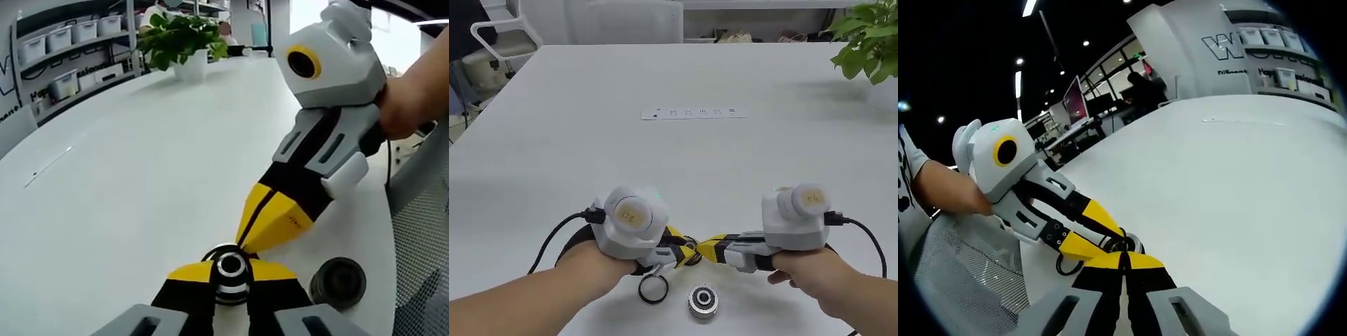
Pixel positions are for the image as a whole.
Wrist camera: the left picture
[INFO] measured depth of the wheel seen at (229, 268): 12.2 cm
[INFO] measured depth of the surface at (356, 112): 10.6 cm
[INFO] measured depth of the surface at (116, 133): 36.3 cm
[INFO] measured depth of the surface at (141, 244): 15.5 cm
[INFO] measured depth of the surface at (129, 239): 16.0 cm
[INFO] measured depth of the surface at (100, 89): 209.4 cm
